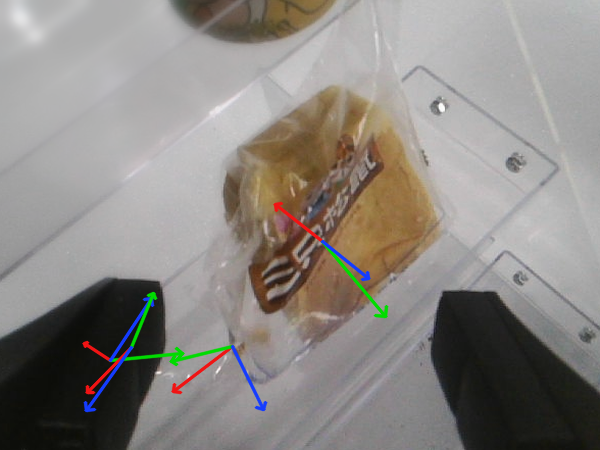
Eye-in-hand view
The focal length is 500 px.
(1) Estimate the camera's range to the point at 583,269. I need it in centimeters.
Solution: 31.8
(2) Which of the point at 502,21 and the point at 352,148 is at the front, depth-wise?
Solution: point at 352,148
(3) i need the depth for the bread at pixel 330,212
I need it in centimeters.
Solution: 15.1
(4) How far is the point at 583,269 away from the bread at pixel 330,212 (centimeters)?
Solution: 24.0
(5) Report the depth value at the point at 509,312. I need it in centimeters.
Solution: 10.2
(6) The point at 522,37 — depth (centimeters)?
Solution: 39.4
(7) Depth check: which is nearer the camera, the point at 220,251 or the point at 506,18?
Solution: point at 220,251
